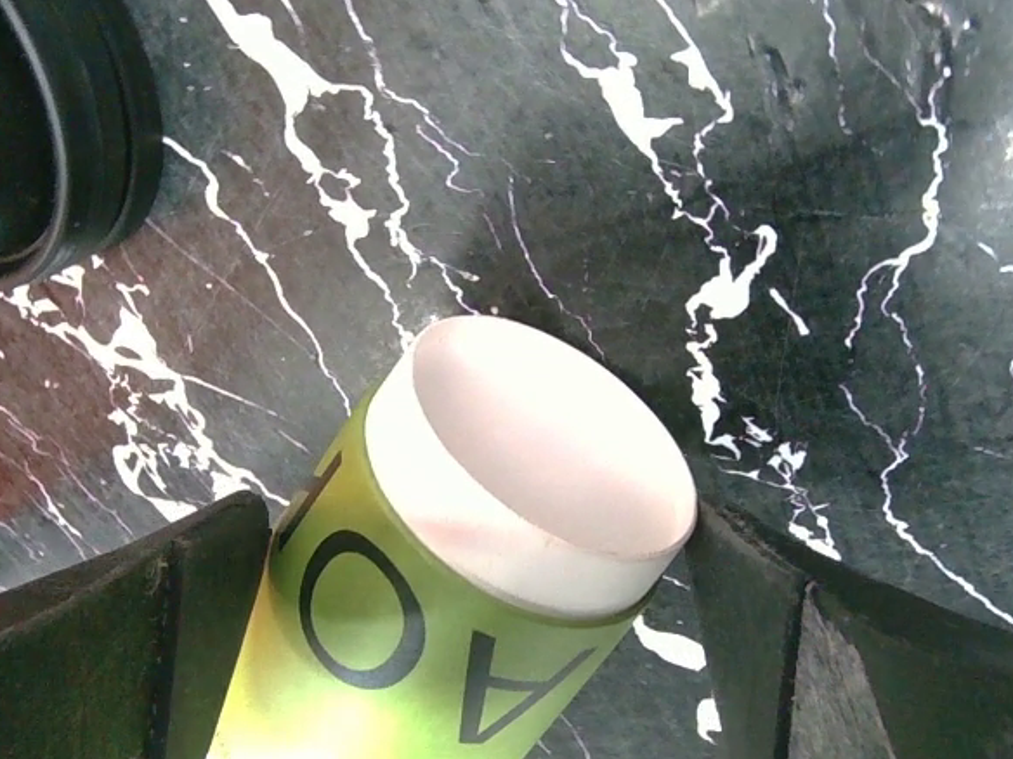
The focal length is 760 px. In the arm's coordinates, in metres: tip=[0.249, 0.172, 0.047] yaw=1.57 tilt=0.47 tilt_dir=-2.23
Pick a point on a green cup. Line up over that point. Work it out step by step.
Green cup: at (484, 529)
Spot straight below the gripper: (470, 508)
Gap right in the picture ≈ 0.014 m
Gap up in the picture ≈ 0.021 m, ignoring height (the point only appears below the landing spot because of the viewpoint)
Picture right, in the arm's axes = (cos(yaw), sin(yaw)) = (cos(1.57), sin(1.57)) = (0.001, 1.000)
Picture up, in the arm's axes = (-sin(yaw), cos(yaw)) = (-1.000, 0.001)
Move = gap right · picture right + gap up · picture up = 0.014 · (0.001, 1.000) + 0.021 · (-1.000, 0.001) = (-0.021, 0.014) m
Target = tip + move = (0.249, 0.172) + (-0.021, 0.014) = (0.228, 0.186) m
Length of the move = √((-0.021)² + 0.014²) = 0.025 m
Lined up to begin with (within 0.02 m)? 0.025 ≥ 0.02, so no
